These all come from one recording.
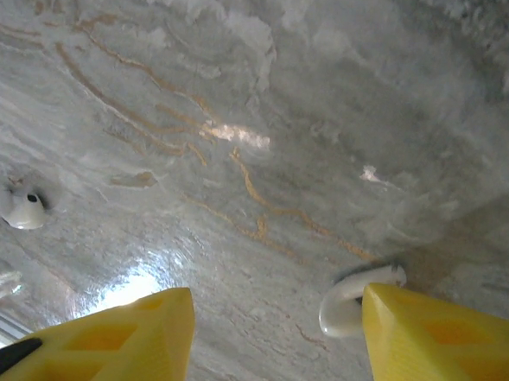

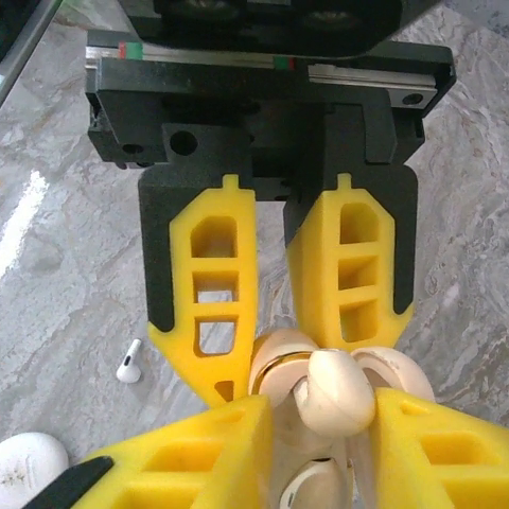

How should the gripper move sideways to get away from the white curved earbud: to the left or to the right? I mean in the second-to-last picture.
right
